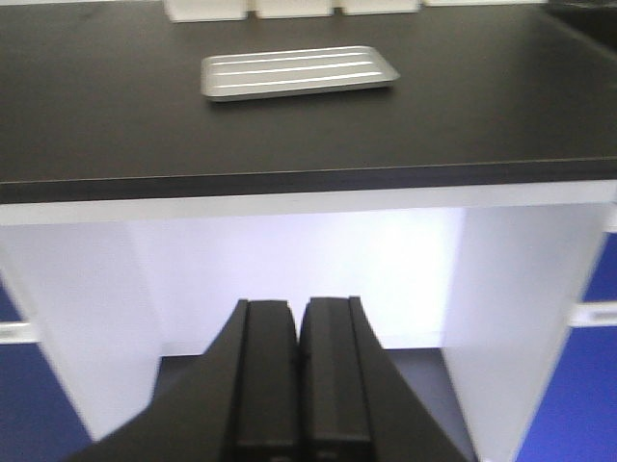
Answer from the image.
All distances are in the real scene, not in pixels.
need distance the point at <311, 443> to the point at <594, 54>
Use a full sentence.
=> In the real scene, the point at <311, 443> and the point at <594, 54> are separated by 28.9 inches, point to point.
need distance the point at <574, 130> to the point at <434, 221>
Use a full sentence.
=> In the real scene, the point at <574, 130> and the point at <434, 221> are separated by 21.5 inches, point to point.
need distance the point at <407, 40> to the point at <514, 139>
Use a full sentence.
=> In the real scene, the point at <407, 40> and the point at <514, 139> are separated by 12.9 inches, point to point.
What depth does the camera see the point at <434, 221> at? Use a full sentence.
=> From the viewpoint of this photo, the point at <434, 221> is 39.4 inches away.
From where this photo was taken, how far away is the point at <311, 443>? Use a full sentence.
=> Measured from the camera, the point at <311, 443> is 3.0 inches away.
